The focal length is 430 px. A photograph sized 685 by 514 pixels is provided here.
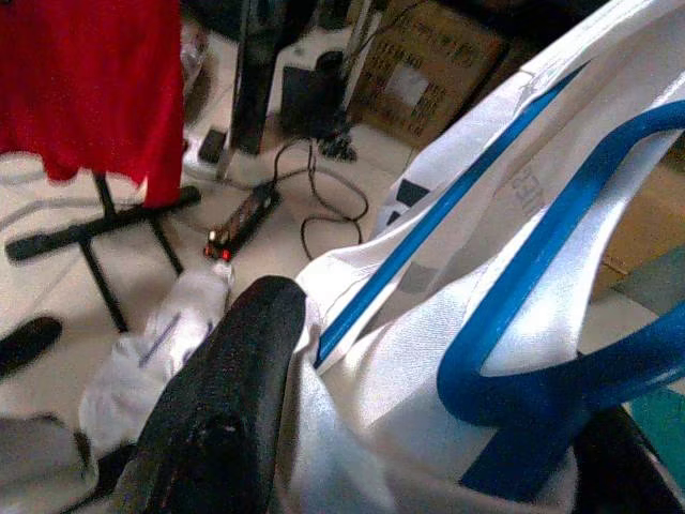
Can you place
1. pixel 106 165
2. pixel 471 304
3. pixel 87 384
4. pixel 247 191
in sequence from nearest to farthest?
pixel 471 304 < pixel 106 165 < pixel 87 384 < pixel 247 191

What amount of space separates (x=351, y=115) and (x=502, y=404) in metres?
1.228

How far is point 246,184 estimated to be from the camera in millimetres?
1048

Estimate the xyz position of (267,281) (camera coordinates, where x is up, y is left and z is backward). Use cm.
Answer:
(-0.6, 1.5, -8.9)

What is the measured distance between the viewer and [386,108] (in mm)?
1204

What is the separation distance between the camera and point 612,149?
0.081 metres

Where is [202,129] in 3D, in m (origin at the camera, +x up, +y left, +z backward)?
(0.316, 0.353, -1.090)

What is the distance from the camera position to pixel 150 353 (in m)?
0.807

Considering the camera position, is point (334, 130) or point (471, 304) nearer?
point (471, 304)

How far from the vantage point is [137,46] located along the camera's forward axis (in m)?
0.467

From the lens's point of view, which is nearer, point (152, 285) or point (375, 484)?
point (375, 484)

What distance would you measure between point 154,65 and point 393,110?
81.6 cm

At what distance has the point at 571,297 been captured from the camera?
7.2cm

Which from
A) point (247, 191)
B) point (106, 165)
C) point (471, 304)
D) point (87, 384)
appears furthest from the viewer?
point (247, 191)

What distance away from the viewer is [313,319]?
0.353 feet

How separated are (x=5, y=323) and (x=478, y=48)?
1138mm

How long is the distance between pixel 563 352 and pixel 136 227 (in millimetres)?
992

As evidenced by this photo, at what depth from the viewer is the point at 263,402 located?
0.064m

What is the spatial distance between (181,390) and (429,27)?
108.9cm

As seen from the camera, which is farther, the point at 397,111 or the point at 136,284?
the point at 397,111

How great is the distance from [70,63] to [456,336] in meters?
0.550

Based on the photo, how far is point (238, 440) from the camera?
58 mm

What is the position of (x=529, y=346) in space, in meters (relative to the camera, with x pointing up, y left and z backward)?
(-0.016, -0.031, -0.072)
